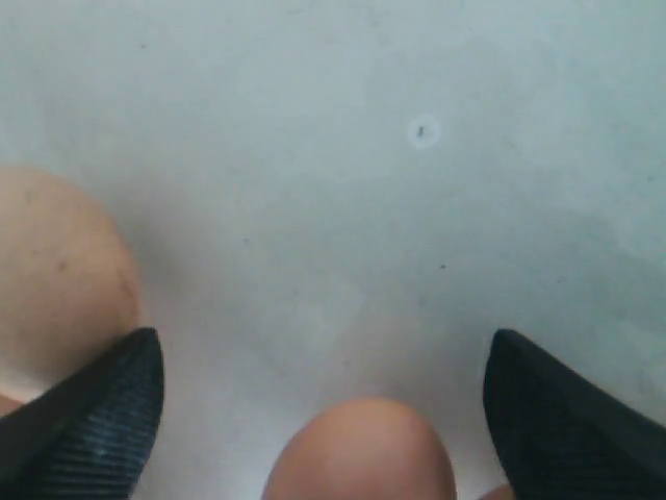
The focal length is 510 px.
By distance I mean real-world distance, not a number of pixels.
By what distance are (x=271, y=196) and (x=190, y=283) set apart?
0.037 meters

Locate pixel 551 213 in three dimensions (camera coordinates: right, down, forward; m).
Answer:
(0.050, -0.004, 0.118)

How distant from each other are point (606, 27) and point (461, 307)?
0.069 metres

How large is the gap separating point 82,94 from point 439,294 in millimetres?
110

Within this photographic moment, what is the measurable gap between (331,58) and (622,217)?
0.246 ft

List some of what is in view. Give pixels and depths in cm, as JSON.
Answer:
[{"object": "box floor", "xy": [312, 157], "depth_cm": 12.9}]

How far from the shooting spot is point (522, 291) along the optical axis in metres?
0.124

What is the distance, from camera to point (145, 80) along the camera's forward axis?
0.136m

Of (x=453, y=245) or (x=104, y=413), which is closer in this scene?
(x=104, y=413)

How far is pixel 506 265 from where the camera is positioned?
123 millimetres

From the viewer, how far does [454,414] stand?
0.445 ft

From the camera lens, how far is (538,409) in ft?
0.315

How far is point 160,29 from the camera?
13.2 cm

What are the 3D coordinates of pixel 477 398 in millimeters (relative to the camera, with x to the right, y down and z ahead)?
(38, 44, 133)

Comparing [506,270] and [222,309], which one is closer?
[506,270]

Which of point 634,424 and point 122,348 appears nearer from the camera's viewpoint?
point 634,424

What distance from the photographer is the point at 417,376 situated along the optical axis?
13.6cm

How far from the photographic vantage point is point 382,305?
0.134m
